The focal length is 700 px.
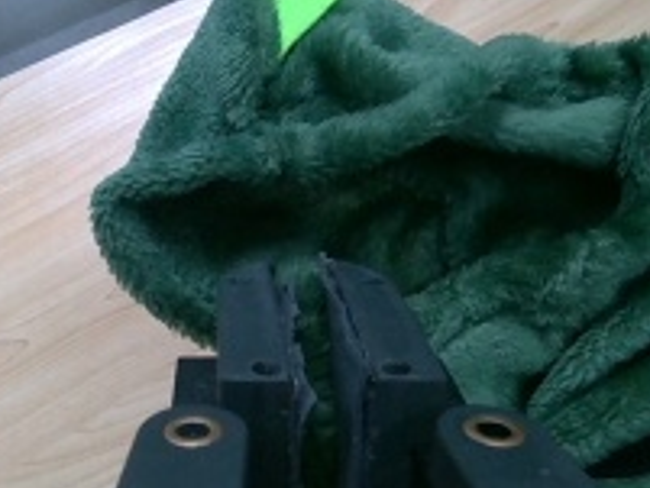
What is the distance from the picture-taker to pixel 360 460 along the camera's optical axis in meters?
0.081

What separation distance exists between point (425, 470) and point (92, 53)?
0.395m

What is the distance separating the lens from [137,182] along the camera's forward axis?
111mm

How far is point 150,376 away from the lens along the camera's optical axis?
26.3 centimetres

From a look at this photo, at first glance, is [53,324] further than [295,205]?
Yes

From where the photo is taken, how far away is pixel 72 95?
385 millimetres

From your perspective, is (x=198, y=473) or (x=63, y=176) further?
(x=63, y=176)

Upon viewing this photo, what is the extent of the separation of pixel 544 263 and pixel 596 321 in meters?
0.013

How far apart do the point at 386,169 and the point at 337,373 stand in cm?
5.4

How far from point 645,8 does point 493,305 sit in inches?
14.88

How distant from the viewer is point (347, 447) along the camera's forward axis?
8.5cm

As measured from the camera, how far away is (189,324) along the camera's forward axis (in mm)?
113

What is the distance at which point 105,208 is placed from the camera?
0.368ft

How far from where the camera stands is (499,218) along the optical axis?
0.474 ft

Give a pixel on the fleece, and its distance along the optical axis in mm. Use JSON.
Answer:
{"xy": [444, 218], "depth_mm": 142}

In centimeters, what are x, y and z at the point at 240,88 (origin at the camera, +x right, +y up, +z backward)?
(-1.5, 2.7, -12.3)

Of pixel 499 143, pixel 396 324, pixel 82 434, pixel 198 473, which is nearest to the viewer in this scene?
pixel 198 473

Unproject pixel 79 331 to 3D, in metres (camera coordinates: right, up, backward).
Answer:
(-0.101, -0.036, -0.276)
